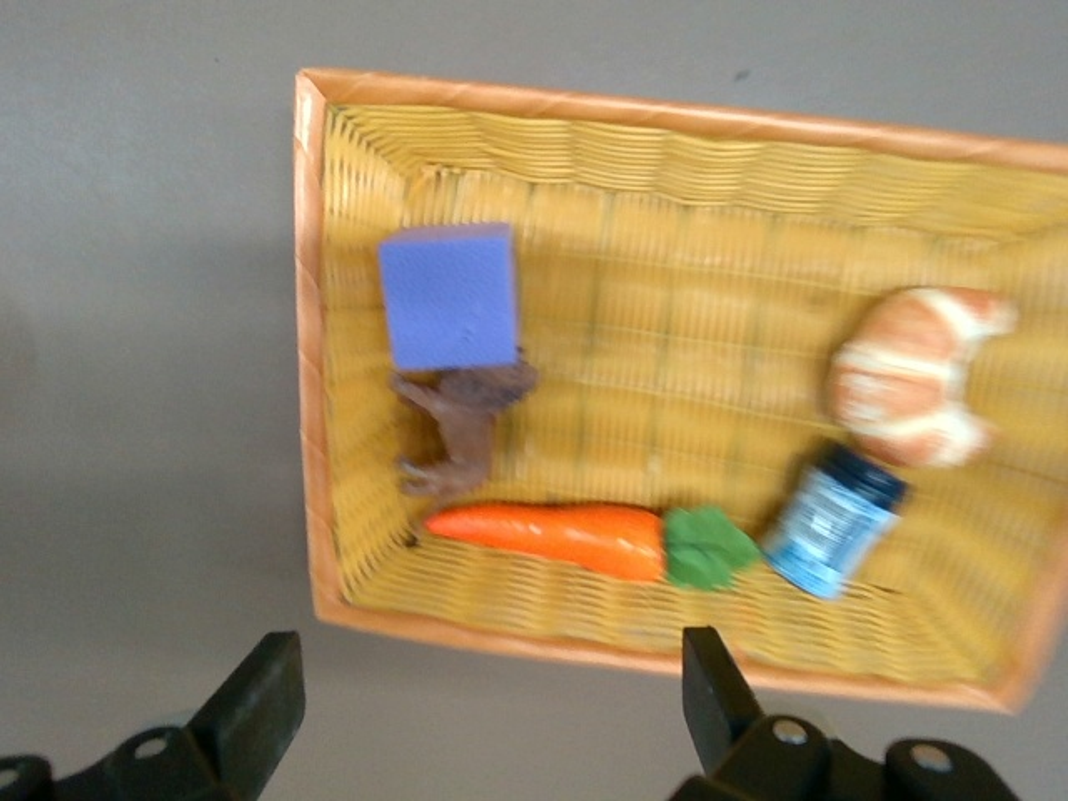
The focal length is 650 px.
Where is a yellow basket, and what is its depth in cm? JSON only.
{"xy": [706, 249], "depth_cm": 35.1}
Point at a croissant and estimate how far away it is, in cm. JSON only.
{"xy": [898, 376], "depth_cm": 32.1}
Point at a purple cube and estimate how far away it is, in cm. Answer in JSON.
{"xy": [446, 274], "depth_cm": 29.9}
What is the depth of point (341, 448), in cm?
34.2
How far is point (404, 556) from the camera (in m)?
0.388
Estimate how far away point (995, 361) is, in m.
0.346
